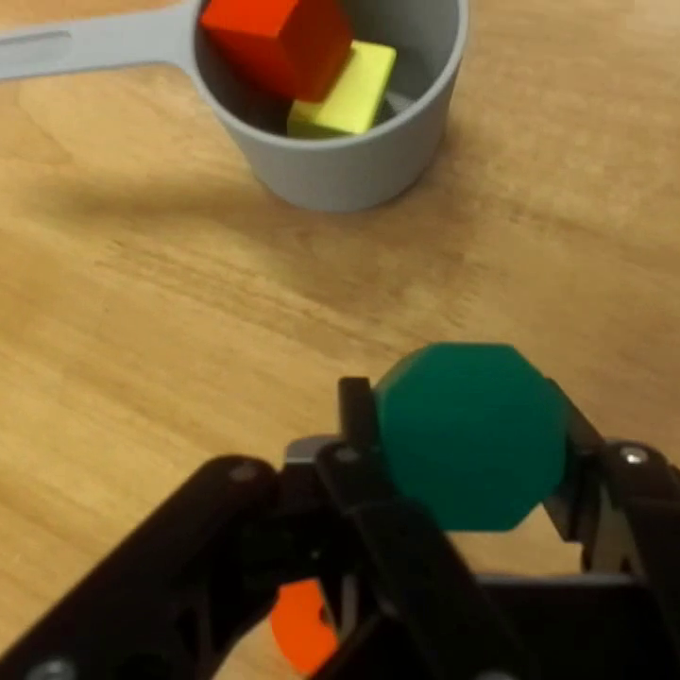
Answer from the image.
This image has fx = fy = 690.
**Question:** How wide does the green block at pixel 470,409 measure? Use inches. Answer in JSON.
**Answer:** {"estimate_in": 1.4}

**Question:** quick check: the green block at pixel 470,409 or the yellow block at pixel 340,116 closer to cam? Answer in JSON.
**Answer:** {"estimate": "green block"}

